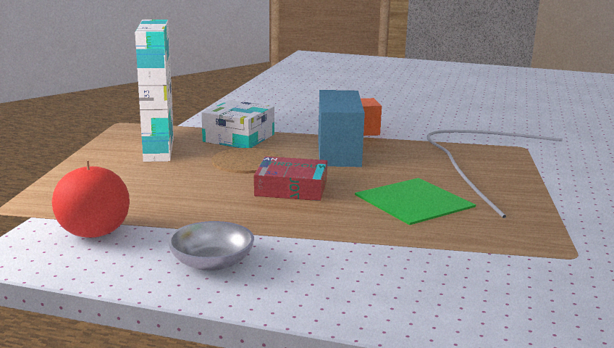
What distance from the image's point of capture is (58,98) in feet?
13.667

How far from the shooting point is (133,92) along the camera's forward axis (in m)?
4.328

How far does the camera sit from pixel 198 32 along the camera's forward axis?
4.780 meters

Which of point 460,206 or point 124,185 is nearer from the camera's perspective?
point 124,185

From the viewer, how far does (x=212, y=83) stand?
459.5 centimetres

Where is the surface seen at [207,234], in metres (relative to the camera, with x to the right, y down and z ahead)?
(-0.104, 0.063, 0.749)

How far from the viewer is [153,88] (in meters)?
0.955

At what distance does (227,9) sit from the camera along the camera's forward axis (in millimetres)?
4884

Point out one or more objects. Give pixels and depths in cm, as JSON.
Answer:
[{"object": "box", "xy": [291, 178], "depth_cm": 86.7}]

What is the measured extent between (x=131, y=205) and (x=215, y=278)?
20.8 cm

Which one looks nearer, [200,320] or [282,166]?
[200,320]

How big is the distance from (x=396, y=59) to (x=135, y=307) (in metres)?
1.180

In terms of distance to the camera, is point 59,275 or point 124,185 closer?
point 59,275

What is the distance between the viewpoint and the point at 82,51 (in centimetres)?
427.8

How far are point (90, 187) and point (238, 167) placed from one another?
0.882 feet

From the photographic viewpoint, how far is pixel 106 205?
73.4cm

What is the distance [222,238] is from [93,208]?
0.134 meters

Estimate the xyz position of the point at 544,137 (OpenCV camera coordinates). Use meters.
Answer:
(0.371, -0.057, 1.123)
